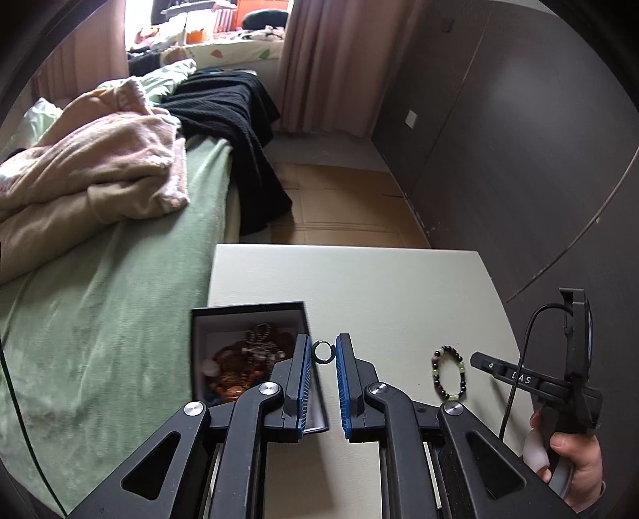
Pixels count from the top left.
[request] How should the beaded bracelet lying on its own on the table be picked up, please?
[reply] Gently, without stretching it.
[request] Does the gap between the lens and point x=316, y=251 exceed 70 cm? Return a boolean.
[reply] False
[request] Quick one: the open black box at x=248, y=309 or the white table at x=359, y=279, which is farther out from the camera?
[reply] The white table
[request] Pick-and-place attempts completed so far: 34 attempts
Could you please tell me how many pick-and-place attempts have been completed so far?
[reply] So far, 34 attempts have been completed.
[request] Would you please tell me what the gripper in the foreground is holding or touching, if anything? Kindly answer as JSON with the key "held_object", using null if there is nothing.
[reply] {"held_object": "small dark ring"}
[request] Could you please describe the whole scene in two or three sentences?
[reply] A two-fingered gripper reaches over a white table, where there is an open dark box of beaded items and a separate beaded bracelet. A bed with a green cover and rumpled blankets is on the left, and a dark wall or panel is on the right. A hand holding a second device is visible at the lower right.
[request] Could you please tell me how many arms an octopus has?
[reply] Eight arms.
